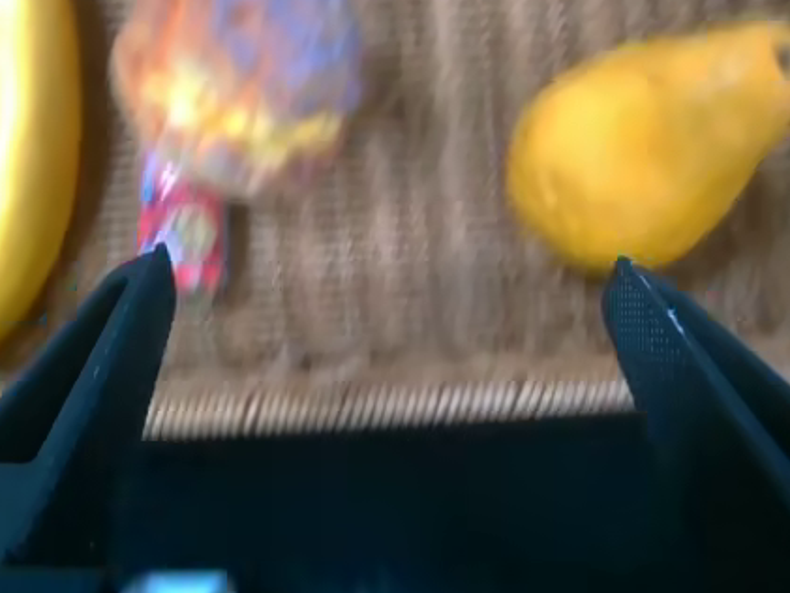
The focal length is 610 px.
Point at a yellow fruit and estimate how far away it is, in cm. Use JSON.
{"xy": [650, 132], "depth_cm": 15.8}
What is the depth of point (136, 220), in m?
0.23
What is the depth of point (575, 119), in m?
0.17
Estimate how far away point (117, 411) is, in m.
0.10
